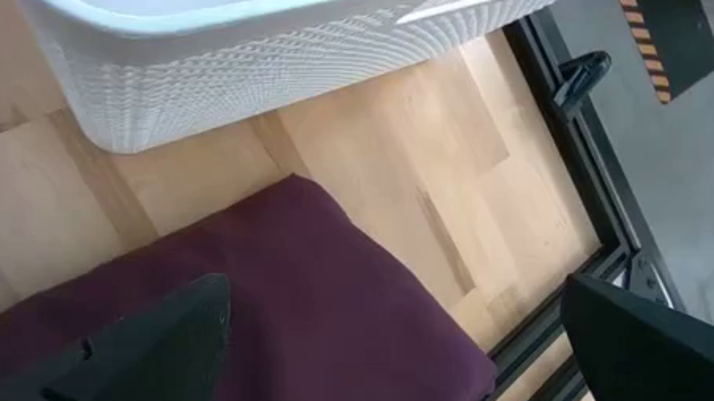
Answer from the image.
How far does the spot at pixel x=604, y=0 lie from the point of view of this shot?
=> 74.1 in
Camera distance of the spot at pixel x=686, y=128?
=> 80.3 in
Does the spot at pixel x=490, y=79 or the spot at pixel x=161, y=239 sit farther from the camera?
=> the spot at pixel x=490, y=79
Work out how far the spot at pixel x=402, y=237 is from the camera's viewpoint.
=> 14.4 in
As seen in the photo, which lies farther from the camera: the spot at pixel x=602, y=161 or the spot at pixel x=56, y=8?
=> the spot at pixel x=602, y=161
